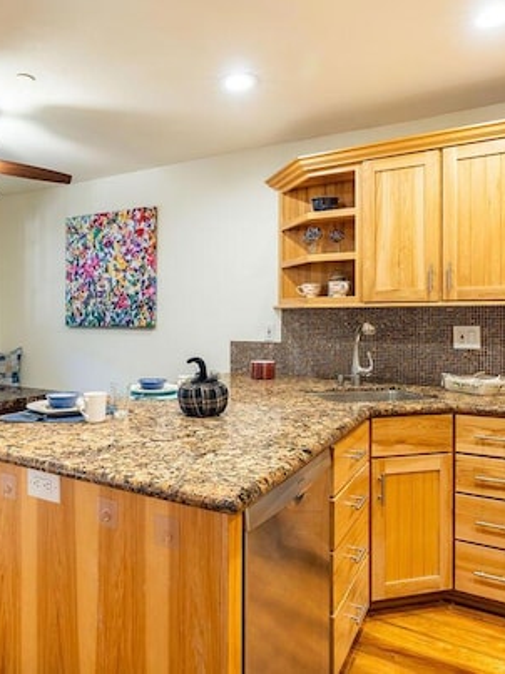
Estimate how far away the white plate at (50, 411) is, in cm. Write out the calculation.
Endpoints: (26, 404), (80, 414)
True size ≈ 19.1 cm
Size in the image = √((80 - 26)² + (414 - 404)²) = 55 px
Focal length ≈ 520 px
Distance from the camera = focal length × true size / size in the image = 520 × 19.1 / 55 = 180.6 cm
